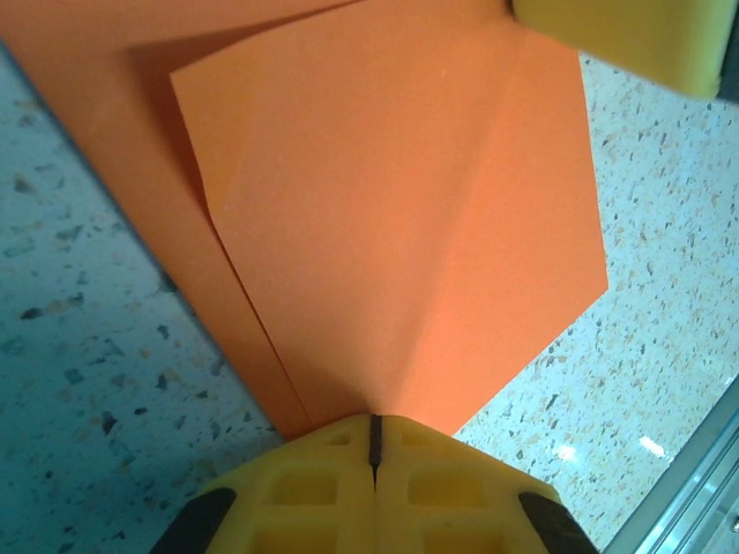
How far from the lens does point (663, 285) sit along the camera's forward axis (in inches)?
5.94

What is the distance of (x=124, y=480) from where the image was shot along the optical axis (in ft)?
0.228

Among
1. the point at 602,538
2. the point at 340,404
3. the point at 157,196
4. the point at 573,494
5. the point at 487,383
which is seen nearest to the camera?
the point at 157,196

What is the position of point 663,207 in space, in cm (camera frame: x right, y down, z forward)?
(9.1, -2.1, 13.8)

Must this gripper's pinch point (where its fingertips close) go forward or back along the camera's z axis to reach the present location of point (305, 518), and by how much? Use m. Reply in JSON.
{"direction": "back", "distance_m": 0.035}

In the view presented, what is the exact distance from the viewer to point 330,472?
0.230 feet

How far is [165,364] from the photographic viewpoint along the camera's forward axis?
69mm

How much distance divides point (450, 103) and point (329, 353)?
0.052 m

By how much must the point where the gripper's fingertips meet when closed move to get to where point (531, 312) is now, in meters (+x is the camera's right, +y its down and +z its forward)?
(0.040, -0.025, 0.021)

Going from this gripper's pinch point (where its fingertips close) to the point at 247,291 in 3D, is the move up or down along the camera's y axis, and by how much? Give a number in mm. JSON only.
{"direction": "up", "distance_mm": 32}

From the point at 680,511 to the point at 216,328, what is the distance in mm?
256

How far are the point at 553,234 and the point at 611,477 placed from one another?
11.2 cm

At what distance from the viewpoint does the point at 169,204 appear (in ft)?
0.204

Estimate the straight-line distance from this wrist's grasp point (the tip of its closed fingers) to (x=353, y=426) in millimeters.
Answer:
12

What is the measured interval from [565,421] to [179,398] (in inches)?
4.54

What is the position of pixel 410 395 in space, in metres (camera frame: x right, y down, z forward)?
(0.009, 0.026, 0.098)

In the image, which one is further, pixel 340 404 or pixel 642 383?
pixel 642 383

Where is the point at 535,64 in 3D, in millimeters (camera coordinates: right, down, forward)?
(35, -44, 93)

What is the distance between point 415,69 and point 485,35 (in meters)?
0.018

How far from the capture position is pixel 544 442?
13.5 centimetres

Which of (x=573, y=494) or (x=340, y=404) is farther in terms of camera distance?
(x=573, y=494)

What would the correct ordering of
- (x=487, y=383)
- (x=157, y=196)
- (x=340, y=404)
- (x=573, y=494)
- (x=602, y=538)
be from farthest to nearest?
(x=602, y=538), (x=573, y=494), (x=487, y=383), (x=340, y=404), (x=157, y=196)

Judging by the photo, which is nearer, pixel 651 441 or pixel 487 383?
pixel 487 383

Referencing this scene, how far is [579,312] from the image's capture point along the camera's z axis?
0.127 m

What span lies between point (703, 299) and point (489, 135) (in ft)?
0.451

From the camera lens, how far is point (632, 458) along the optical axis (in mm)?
173

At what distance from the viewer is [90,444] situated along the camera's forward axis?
0.215ft
